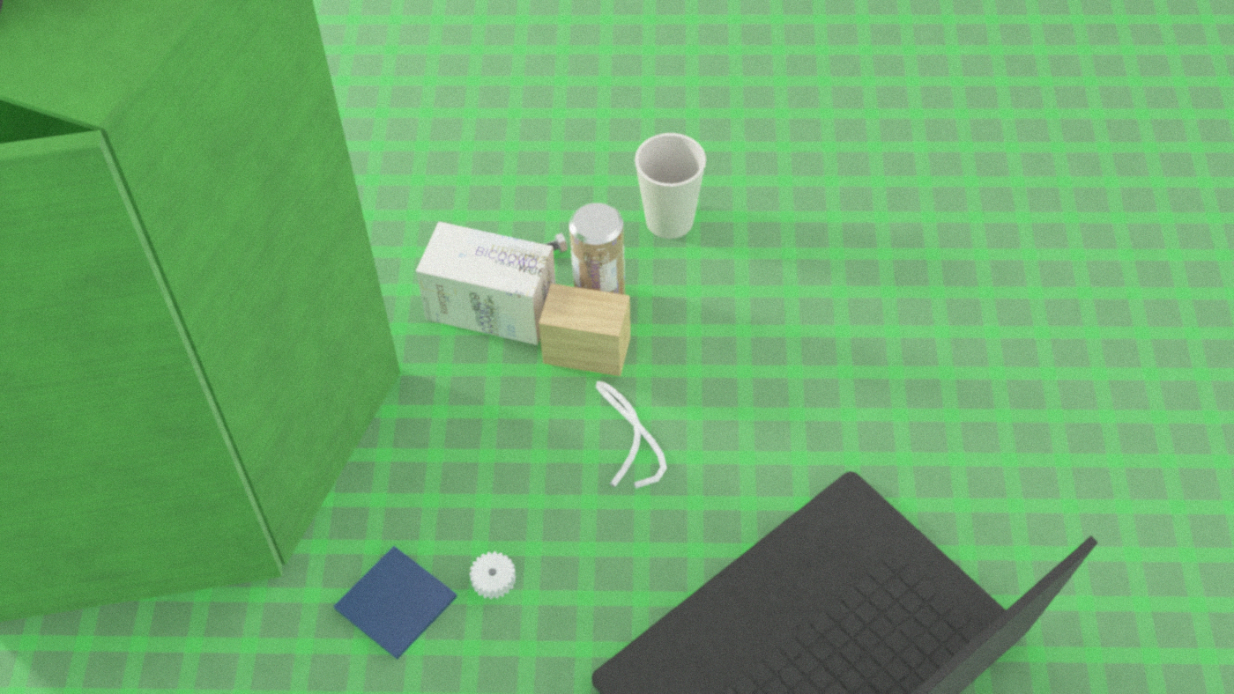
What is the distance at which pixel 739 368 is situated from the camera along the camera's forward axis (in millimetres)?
1627

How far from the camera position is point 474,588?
148.6cm

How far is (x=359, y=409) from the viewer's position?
156.0 centimetres

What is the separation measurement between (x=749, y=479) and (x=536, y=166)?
0.463m

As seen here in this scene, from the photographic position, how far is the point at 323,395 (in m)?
1.468

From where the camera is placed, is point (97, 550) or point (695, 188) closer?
point (97, 550)

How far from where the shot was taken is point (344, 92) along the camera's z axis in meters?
1.863

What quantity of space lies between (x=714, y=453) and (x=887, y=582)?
0.214 metres

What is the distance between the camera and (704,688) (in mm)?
1417

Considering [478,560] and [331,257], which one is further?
[478,560]

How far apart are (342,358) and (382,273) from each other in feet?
0.792

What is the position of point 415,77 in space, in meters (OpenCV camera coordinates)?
(-0.236, -0.317, 1.875)

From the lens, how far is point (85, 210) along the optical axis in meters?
1.055

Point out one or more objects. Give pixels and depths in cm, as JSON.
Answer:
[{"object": "gear", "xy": [495, 569], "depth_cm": 148.7}, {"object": "can", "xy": [598, 248], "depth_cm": 156.4}]

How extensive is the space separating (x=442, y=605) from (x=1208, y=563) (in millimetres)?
715

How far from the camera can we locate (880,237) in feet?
5.648

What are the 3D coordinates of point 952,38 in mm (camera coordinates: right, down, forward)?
(397, -366, 1892)

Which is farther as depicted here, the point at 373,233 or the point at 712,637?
the point at 373,233
